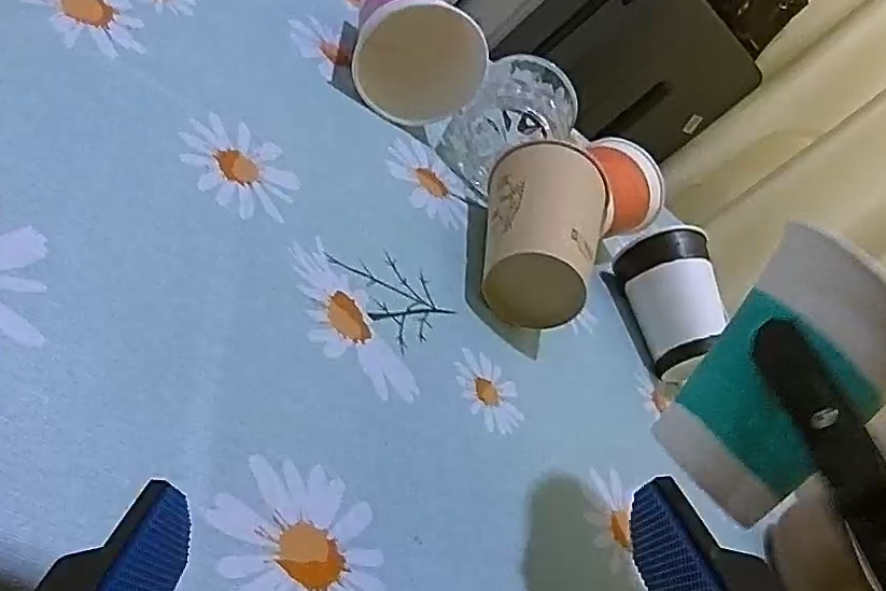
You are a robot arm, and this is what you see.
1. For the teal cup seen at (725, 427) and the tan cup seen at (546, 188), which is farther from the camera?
the tan cup
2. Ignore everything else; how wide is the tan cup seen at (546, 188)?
0.057 m
